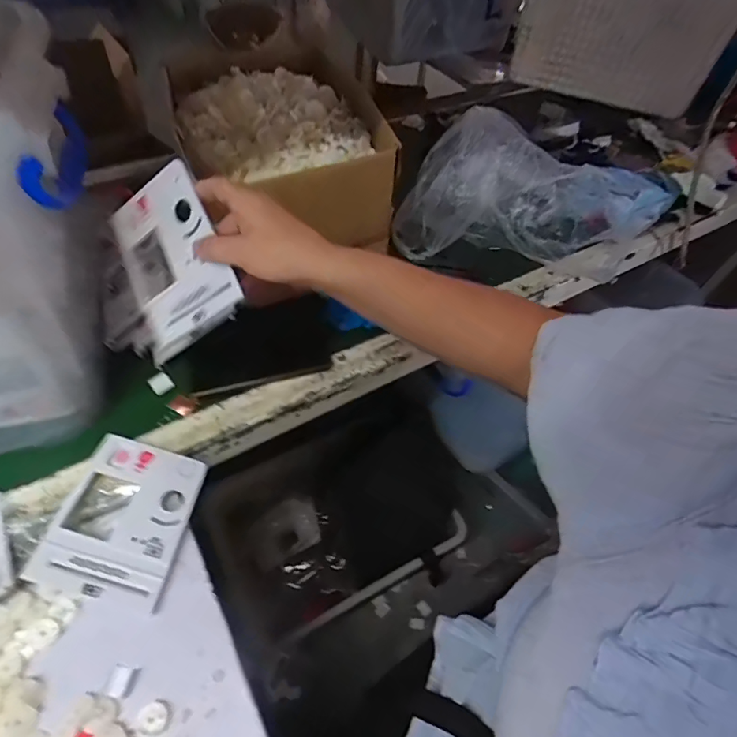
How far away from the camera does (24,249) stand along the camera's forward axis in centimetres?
38.7

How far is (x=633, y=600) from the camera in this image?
229 millimetres

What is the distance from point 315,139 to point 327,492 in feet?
2.379

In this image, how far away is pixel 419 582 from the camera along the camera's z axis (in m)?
1.091

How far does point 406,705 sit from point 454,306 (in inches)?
17.37

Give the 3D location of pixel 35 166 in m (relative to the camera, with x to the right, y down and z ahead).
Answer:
(-0.256, -0.156, 0.361)

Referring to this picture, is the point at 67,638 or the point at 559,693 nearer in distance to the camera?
the point at 559,693

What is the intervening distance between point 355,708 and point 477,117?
115.2 cm

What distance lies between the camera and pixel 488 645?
41.9 cm

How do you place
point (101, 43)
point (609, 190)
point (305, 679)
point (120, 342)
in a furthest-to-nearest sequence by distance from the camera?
point (101, 43) → point (305, 679) → point (609, 190) → point (120, 342)

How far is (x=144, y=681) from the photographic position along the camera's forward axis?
0.386 m

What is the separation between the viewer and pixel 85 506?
451 millimetres

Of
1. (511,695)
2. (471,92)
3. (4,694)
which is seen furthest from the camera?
(471,92)

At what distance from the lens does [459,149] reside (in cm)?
74.9

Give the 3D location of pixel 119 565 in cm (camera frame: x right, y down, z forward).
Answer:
(-22.3, 17.6, 42.0)

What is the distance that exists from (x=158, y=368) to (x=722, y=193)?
3.192ft

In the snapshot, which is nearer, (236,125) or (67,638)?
(67,638)

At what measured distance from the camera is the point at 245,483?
0.987 meters

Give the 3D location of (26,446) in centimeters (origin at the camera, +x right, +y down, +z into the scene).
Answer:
(-36.2, 8.2, 49.6)

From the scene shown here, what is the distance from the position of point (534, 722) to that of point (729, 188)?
96.9cm

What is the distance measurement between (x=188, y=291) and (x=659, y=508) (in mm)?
389

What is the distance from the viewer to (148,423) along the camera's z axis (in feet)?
1.728

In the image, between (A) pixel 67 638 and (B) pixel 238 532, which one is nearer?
(A) pixel 67 638
